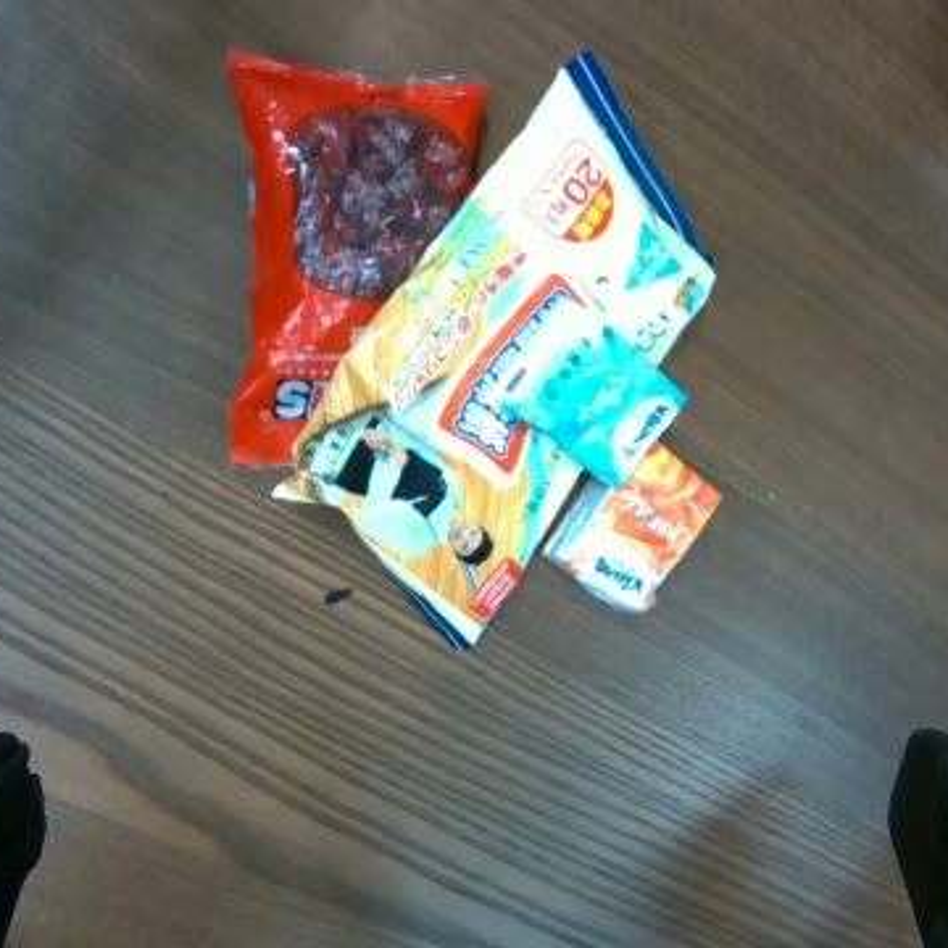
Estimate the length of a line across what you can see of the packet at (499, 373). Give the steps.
Actual span ~ 20.8 cm
Opposite edges: (374, 549), (649, 164)
Span in pixels = sqrt((649 - 374)**2 + (549 - 164)**2) = 473 px
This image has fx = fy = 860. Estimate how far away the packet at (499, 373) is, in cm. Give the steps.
Distance from the camera = focal length * actual span / span in pixels = 860 * 20.8 / 473 = 37.8 cm
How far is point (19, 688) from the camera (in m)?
0.350
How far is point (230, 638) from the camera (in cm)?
37.3
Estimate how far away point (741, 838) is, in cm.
45.3
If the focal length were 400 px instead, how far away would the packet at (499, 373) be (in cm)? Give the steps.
Distance from the camera = focal length * actual span / span in pixels = 400 * 20.8 / 473 = 17.6 cm
